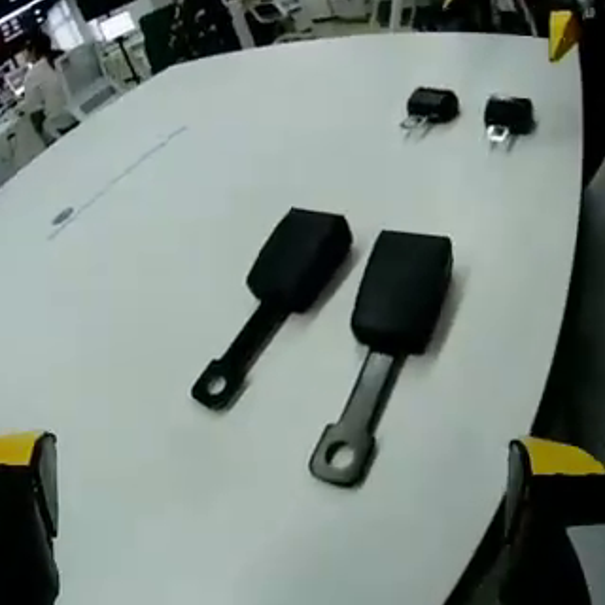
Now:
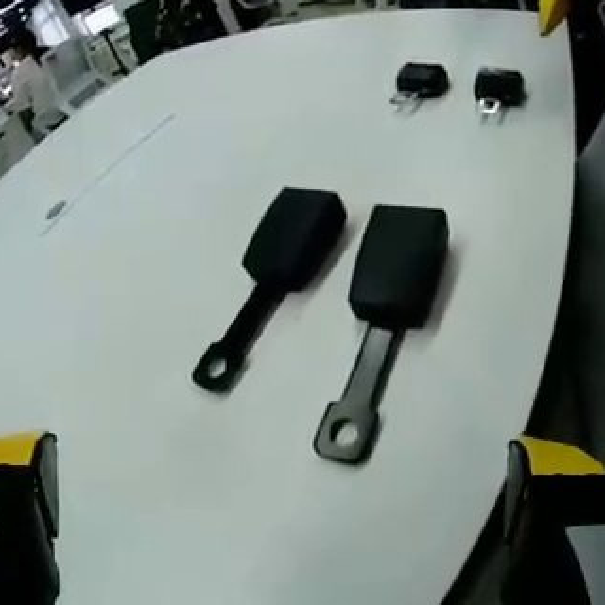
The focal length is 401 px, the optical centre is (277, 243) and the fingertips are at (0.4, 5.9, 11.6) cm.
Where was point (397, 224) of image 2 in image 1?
[403, 250]
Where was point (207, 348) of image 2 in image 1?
[207, 365]
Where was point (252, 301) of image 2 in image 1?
[254, 320]
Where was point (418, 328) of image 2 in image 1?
[419, 353]
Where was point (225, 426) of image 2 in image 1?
[223, 442]
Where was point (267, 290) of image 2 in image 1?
[270, 310]
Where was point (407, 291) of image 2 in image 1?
[409, 317]
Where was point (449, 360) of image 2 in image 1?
[447, 386]
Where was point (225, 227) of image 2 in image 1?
[229, 242]
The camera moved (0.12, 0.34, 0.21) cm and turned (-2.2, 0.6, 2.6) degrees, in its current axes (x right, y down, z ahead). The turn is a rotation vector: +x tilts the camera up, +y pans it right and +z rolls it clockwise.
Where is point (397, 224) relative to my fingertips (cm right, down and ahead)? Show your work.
Match in image 1: (403, 250)
Lens distortion: small
With the camera's turn undone = (403, 250) rotated by (2.2, -0.6, -2.6) degrees = (398, 229)
Shift in y = 229 - 224 = 5 px, too small to triangulate
Estimated depth: about 24.1 cm
Right of the camera: about 7.5 cm
Down from the camera: about -1.2 cm
Offset = (right, down, depth) - fingertips = (7.5, -1.2, 24.1) - (0.4, 5.9, 11.6) = (7.1, -7.1, 12.5) cm
Between the fingers? no
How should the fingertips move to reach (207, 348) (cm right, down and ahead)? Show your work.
Match in image 1: (207, 365)
Lens distortion: small
With the camera's turn undone = (207, 365) rotated by (2.2, -0.6, -2.6) degrees = (209, 352)
Shift in y = 352 - 348 = 4 px, too small to triangulate
Estimated depth: about 25.3 cm
Right of the camera: about -4.6 cm
Down from the camera: about 6.9 cm
Offset = (right, down, depth) - fingertips = (-4.6, 6.9, 25.3) - (0.4, 5.9, 11.6) = (-5.0, 1.0, 13.7) cm
Between the fingers? no
